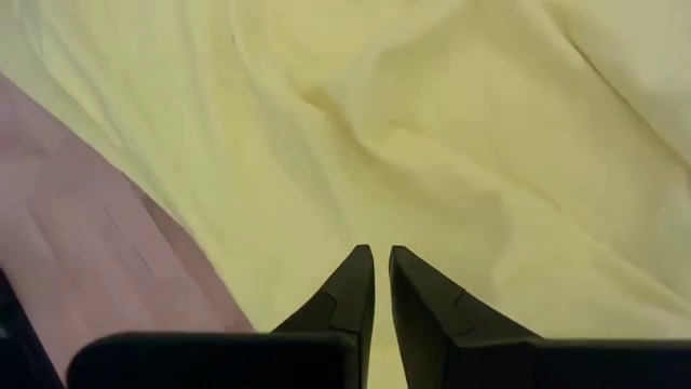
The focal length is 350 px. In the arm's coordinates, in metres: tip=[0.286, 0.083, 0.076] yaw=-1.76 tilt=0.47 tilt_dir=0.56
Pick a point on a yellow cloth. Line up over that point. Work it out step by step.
Yellow cloth: at (325, 124)
Spot straight below the gripper: (419, 228)
Error right in the image: about -0.055 m
Error up in the image: about 0.058 m
Image right, in the arm's axes = (cos(yaw), sin(yaw)) = (cos(-1.76), sin(-1.76)) = (-0.188, -0.982)
Image up, in the arm's axes = (-sin(yaw), cos(yaw)) = (0.982, -0.188)
Move = error right * image right + error up * image up = -0.055 * (-0.188, -0.982) + 0.058 * (0.982, -0.188) = (0.067, 0.043) m
Goal = tip + move = (0.286, 0.083) + (0.067, 0.043) = (0.353, 0.126) m
Length of the move = sqrt(0.067^2 + 0.043^2) = 0.080 m
Lined up already (within 0.02 m)? 0.080 >= 0.02, so no
